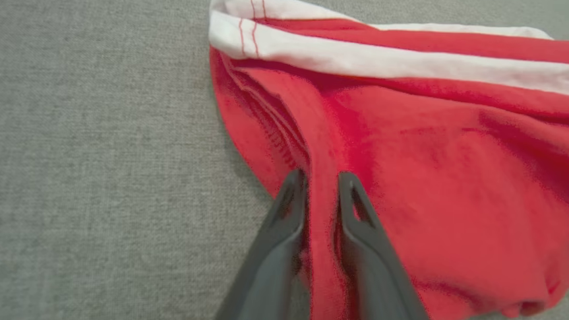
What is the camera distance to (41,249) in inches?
3.74

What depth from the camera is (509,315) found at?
4.28 inches

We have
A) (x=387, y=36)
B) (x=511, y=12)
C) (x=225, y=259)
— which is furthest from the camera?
(x=511, y=12)

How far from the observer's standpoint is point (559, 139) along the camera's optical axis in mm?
112

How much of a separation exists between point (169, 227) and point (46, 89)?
7.1cm

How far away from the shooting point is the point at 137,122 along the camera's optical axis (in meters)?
0.12

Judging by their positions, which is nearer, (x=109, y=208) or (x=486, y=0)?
(x=109, y=208)

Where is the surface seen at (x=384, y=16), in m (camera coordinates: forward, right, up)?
(0.202, 0.064, 0.092)

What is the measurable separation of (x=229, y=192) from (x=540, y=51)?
0.557ft

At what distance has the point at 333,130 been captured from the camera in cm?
11.6

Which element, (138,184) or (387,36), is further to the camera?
(387,36)

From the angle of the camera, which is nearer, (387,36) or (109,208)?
(109,208)

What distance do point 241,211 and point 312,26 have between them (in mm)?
90

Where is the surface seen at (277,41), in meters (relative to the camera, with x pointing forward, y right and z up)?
(0.126, -0.002, 0.046)

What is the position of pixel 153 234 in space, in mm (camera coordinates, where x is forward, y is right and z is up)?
(103, -40, -23)

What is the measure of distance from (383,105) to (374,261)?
0.07m

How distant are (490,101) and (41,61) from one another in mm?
181

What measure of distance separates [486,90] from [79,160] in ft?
0.52

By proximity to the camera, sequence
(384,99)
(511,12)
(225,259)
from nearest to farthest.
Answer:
(225,259) < (384,99) < (511,12)

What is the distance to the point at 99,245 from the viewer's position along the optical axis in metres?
0.10

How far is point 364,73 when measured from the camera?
0.13 m

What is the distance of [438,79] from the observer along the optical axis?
0.13 m

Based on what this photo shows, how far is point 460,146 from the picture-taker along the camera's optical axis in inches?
4.45
